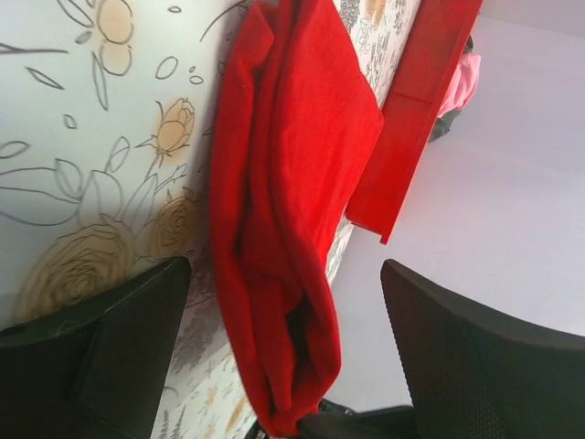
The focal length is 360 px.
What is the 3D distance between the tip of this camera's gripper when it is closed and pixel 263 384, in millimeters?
55

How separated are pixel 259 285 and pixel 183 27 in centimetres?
9.6

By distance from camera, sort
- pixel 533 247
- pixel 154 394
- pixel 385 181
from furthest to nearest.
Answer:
pixel 533 247 > pixel 385 181 > pixel 154 394

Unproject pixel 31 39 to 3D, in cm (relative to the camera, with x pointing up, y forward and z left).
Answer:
(3.5, 6.9, 4.9)

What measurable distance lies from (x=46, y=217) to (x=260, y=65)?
8.5cm

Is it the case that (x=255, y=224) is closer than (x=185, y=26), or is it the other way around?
(x=185, y=26)

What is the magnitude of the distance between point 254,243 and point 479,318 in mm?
83

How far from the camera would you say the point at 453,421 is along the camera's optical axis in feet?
0.28

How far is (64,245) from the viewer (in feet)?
0.31

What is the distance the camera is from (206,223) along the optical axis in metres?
0.16

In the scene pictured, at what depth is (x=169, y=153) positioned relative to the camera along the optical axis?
0.12 metres

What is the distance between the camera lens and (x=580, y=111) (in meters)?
0.68

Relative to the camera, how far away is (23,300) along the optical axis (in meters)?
0.09

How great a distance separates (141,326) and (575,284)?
0.88 metres

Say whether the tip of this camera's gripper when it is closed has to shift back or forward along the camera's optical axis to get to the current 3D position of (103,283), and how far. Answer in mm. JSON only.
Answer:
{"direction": "back", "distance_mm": 36}

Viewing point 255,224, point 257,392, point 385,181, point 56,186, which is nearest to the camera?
point 56,186

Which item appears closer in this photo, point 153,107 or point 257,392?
point 153,107

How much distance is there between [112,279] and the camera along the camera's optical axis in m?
0.12

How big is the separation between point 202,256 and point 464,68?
0.50 m

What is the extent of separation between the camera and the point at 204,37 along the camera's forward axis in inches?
4.49

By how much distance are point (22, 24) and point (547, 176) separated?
2.836 feet

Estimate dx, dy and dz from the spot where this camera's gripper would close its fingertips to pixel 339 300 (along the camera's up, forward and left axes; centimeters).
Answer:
(-16.9, 71.6, -13.2)

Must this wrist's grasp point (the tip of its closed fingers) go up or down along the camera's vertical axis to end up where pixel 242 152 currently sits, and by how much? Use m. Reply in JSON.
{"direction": "up", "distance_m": 0.044}

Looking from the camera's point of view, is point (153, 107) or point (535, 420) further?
point (153, 107)

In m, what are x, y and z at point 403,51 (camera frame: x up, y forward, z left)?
(0.251, 0.523, -0.174)

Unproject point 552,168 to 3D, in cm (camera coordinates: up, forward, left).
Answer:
(10.8, 70.5, -53.2)

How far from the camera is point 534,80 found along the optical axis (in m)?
0.70
